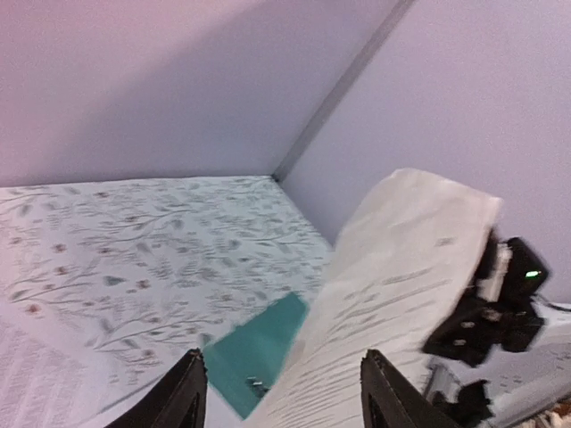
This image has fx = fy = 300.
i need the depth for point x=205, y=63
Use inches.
19.0 inches
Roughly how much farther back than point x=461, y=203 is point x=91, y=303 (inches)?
6.2 inches
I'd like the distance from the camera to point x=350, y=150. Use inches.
31.4 inches
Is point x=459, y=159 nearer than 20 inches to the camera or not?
nope
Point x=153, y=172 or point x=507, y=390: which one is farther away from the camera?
point x=153, y=172
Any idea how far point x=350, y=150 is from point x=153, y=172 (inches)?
19.8 inches
